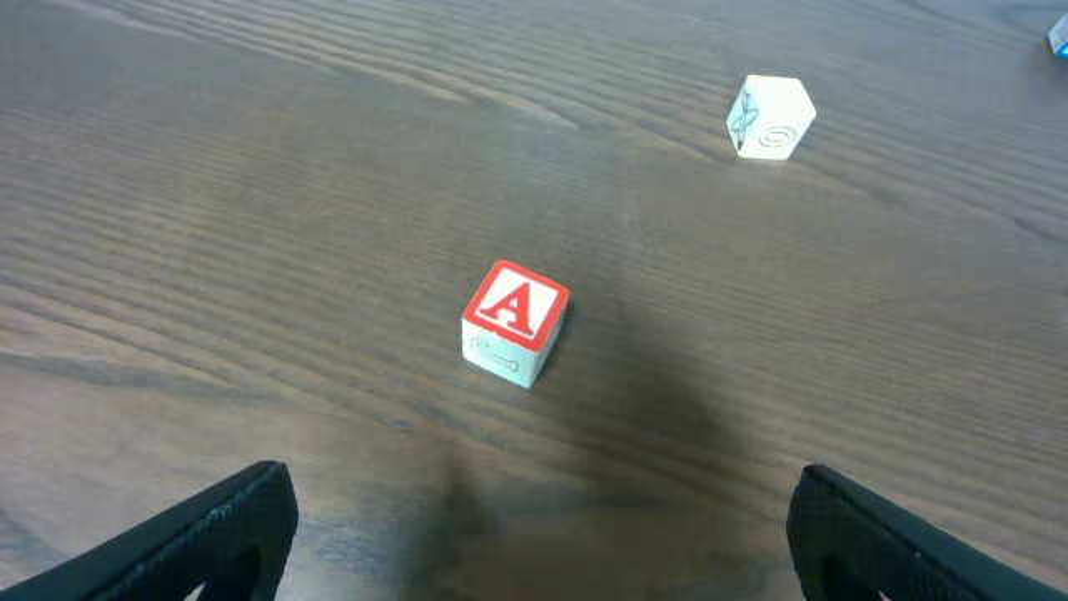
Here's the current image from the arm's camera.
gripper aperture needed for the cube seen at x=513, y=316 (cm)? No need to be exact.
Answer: 3 cm.
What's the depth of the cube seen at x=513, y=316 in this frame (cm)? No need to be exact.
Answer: 19 cm.
